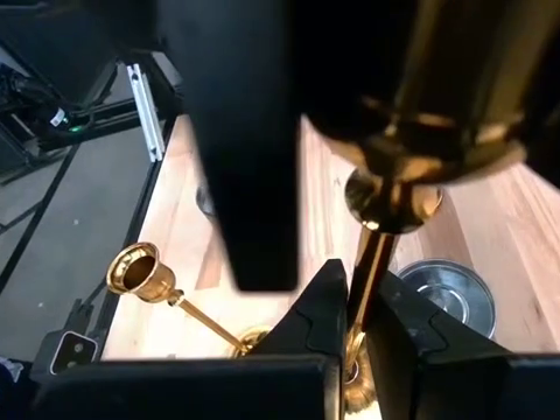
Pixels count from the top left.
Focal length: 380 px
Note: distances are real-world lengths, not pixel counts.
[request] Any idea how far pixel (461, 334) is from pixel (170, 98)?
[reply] 68.4 cm.
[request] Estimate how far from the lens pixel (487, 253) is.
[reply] 34.6 cm.
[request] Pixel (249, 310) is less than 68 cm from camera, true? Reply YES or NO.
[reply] YES.
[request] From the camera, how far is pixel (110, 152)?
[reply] 70.7 cm.
